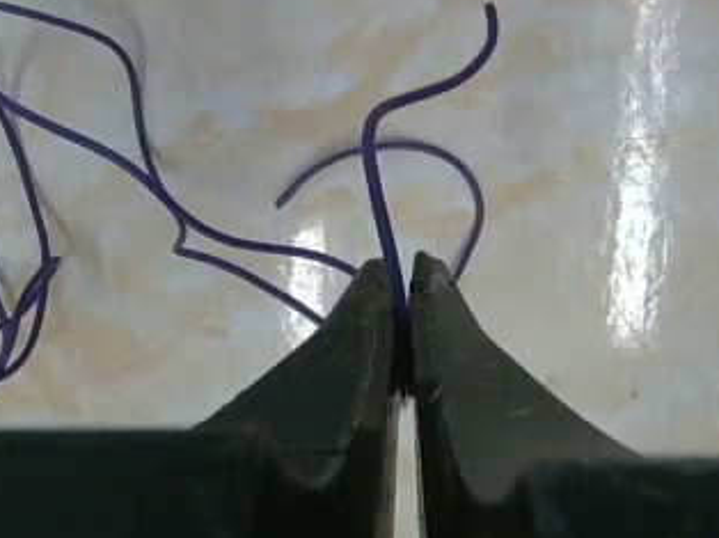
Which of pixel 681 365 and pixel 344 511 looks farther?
pixel 681 365

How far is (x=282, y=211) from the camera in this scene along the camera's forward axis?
0.221 m

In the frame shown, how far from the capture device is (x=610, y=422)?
0.819 ft

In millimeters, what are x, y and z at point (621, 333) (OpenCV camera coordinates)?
(70, 17, 239)

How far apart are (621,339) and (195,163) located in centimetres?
12.0

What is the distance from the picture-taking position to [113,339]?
0.233m

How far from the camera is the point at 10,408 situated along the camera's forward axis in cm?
23.9

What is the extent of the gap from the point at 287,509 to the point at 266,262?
0.604 feet

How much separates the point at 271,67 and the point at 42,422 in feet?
0.366

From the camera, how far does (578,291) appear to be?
0.766ft

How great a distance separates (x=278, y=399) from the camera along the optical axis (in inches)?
3.54

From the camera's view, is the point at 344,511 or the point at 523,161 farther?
the point at 523,161

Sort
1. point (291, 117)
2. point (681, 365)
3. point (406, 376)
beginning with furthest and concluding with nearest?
point (681, 365) > point (291, 117) > point (406, 376)

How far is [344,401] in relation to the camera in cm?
8.9

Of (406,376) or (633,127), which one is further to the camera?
(633,127)

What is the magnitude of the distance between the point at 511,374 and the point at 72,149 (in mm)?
149

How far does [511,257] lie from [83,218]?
10.6cm

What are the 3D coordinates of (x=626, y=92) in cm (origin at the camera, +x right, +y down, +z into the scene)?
(6.5, -4.3, 21.3)

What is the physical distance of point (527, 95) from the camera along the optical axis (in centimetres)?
21.2

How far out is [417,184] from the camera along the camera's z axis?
0.220 m

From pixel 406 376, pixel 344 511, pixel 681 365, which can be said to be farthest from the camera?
pixel 681 365

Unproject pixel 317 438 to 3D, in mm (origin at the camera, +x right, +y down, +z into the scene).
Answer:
(-4, 14, 79)

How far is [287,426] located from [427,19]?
0.143 m
